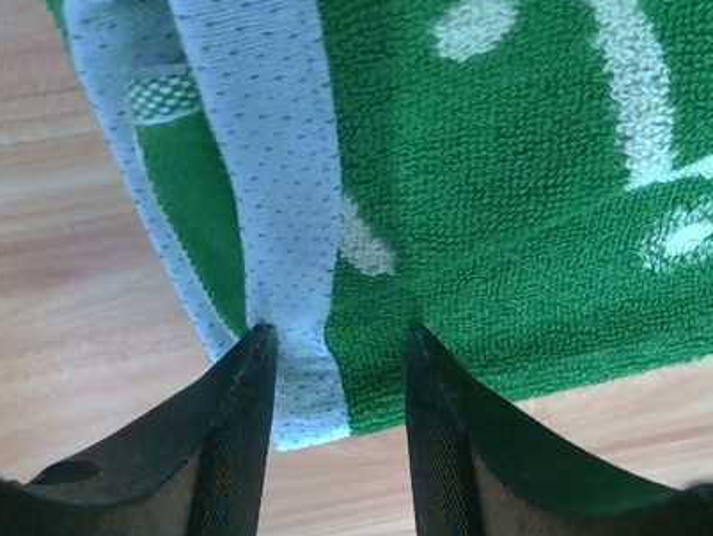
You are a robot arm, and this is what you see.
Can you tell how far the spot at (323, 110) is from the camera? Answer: 4.0 in
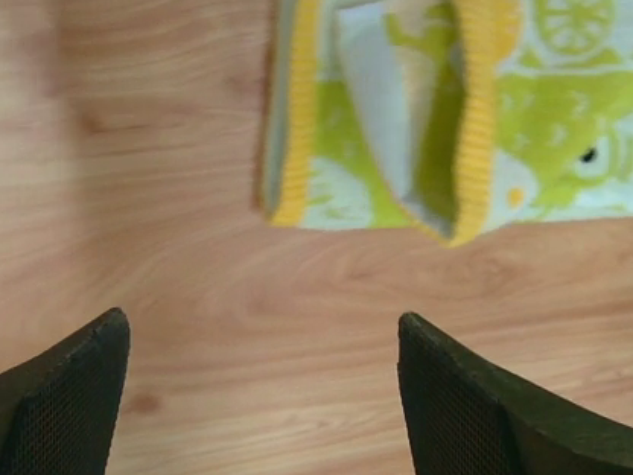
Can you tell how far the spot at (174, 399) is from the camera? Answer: 11.6 in
